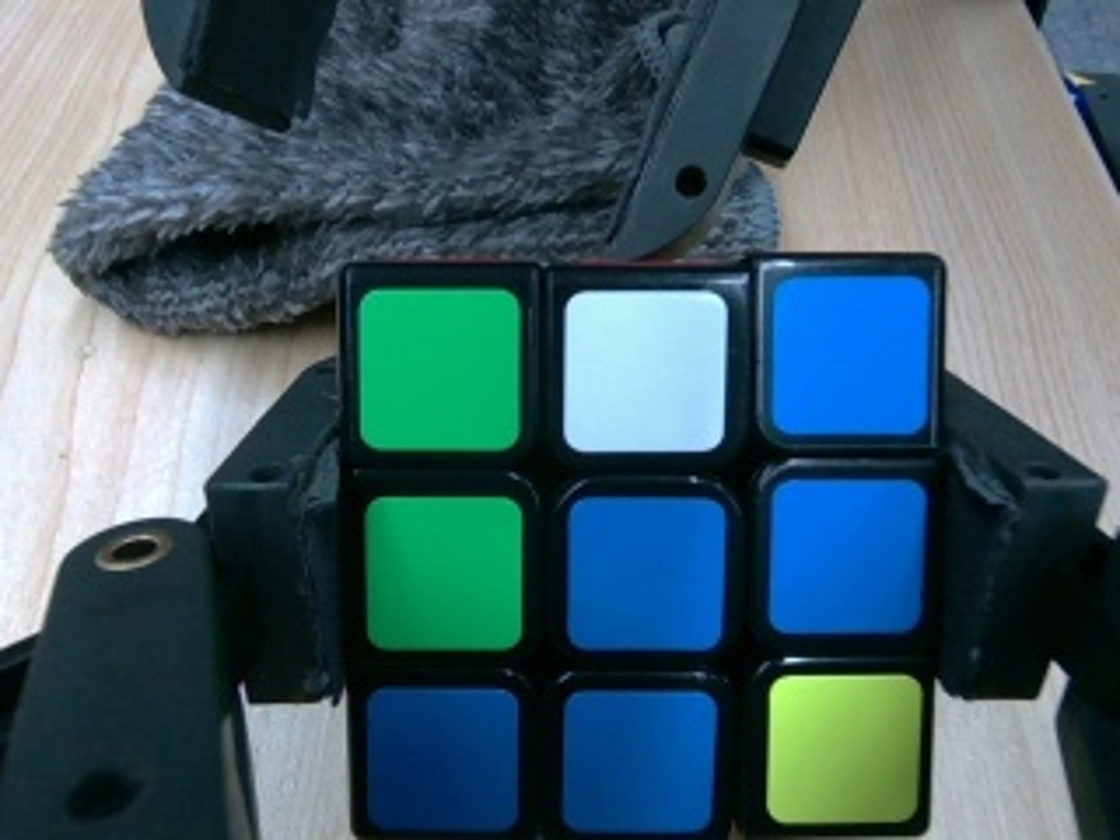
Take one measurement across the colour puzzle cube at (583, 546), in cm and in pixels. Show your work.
Physical size ~ 4.9 cm
Opposite edges: (344, 546), (932, 546)
Apparent size = 932 - 344 = 588 px
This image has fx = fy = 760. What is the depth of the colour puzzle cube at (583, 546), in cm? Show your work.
Distance = focal length * physical size / apparent size = 760 * 4.9 / 588 = 6.3 cm
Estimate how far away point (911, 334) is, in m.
0.063
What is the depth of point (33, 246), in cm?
17.8
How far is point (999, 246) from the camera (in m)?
0.176
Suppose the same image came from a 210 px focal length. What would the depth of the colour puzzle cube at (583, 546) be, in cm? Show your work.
Distance = focal length * physical size / apparent size = 210 * 4.9 / 588 = 1.8 cm
